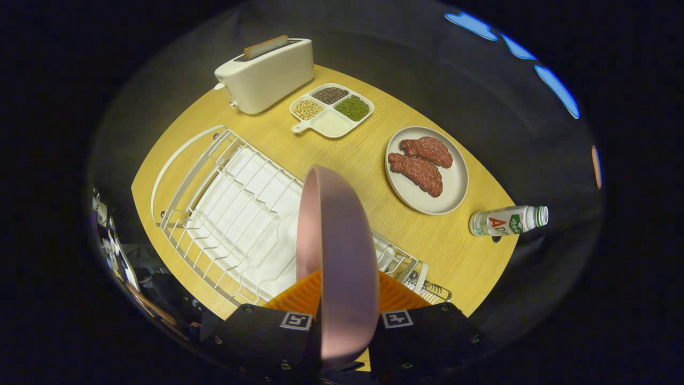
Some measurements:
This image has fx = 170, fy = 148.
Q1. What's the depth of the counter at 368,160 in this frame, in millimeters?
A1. 328 millimeters

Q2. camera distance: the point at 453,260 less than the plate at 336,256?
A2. nope

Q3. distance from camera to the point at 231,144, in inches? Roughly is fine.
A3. 9 inches

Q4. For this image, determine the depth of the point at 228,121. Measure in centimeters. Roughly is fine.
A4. 32 centimeters

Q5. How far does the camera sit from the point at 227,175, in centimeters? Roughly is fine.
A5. 28 centimeters

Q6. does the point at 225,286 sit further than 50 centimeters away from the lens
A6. nope

